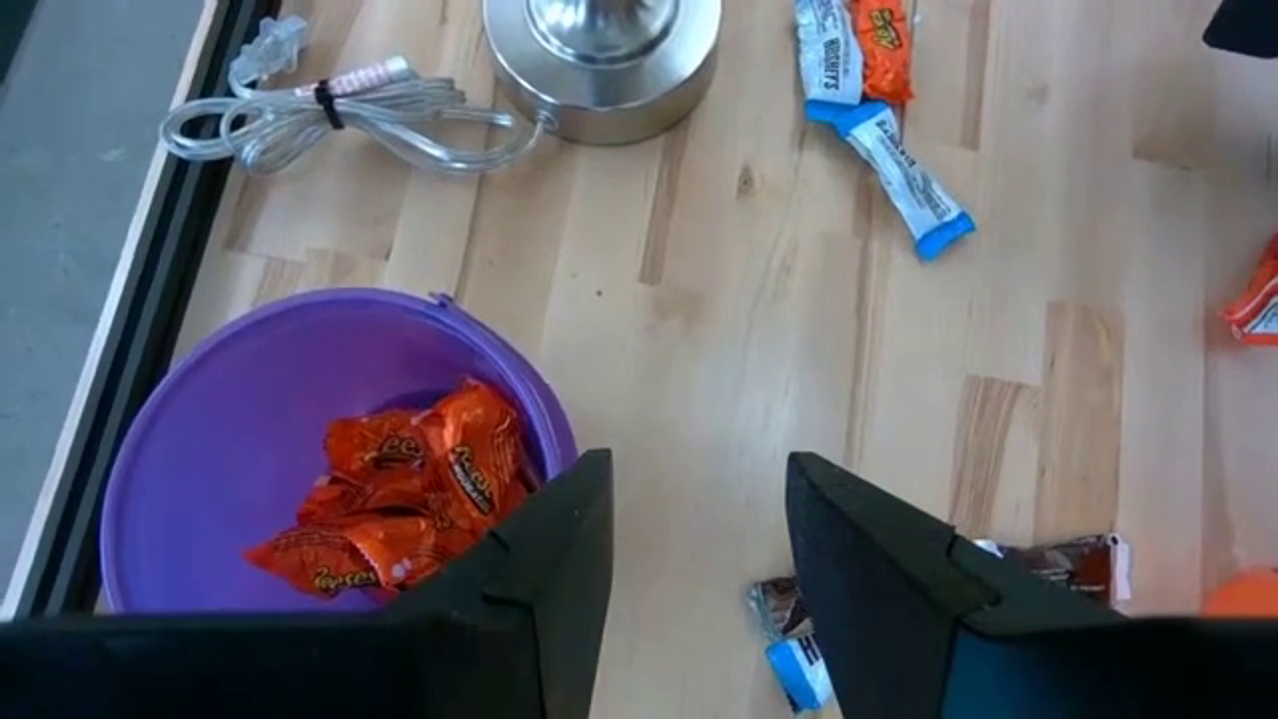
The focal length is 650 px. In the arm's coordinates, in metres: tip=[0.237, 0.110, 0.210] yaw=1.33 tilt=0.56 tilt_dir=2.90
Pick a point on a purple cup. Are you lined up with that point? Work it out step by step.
Purple cup: pixel (190, 428)
Where the gripper would land: (669, 496)
Error right in the picture ≈ -0.169 m
Error up in the picture ≈ 0.023 m
Picture right, in the arm's axes = (cos(yaw), sin(yaw)) = (cos(1.33), sin(1.33)) = (0.238, 0.971)
Picture up, in the arm's axes = (-sin(yaw), cos(yaw)) = (-0.971, 0.238)
Move = error right * picture right + error up * picture up = -0.169 * (0.238, 0.971) + 0.023 * (-0.971, 0.238) = (-0.063, -0.159) m
Goal = tip + move = (0.237, 0.110) + (-0.063, -0.159) = (0.174, -0.049) m
Distance to move = sqrt((-0.063)^2 + (-0.159)^2) = 0.171 m
Lined up (within 0.02 m)? 0.171 >= 0.02, so no
